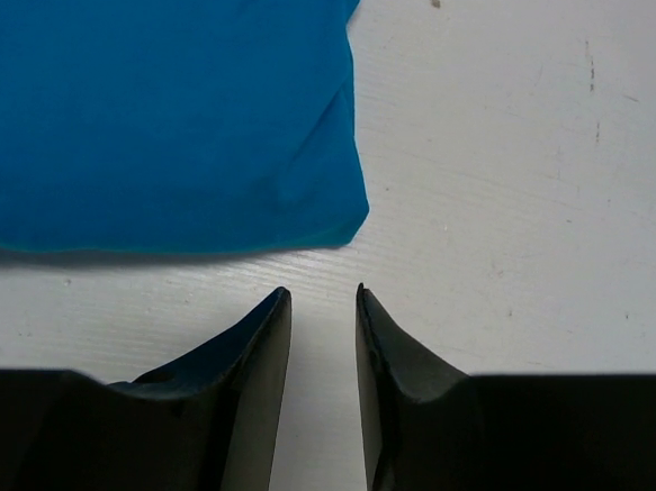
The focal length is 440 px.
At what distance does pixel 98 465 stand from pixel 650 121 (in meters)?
0.347

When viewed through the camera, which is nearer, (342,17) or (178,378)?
(178,378)

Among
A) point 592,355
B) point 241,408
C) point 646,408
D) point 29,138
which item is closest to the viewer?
point 646,408

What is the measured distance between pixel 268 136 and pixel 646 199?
0.810 ft

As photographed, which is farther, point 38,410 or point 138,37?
point 138,37

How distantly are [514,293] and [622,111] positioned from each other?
14.4 cm

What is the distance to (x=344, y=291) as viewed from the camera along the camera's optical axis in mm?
219

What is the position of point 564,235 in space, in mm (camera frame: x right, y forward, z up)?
(139, 254, 6)

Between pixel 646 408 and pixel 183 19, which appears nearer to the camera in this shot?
pixel 646 408

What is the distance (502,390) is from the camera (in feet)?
0.106

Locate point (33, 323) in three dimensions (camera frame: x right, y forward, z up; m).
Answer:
(-0.124, 0.187, -0.033)

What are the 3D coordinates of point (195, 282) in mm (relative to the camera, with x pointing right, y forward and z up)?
(-61, 203, -17)

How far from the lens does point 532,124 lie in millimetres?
256

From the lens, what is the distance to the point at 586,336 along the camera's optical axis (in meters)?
0.250

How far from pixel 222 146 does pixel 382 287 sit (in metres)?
0.107

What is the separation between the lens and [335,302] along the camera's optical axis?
21.8cm

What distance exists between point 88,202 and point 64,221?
1.1 centimetres

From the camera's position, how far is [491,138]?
248mm

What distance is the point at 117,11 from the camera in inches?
6.90

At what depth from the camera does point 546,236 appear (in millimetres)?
251

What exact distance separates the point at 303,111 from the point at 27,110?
97mm

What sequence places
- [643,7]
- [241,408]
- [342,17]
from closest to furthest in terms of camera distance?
1. [241,408]
2. [342,17]
3. [643,7]

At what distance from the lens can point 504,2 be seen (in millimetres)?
260
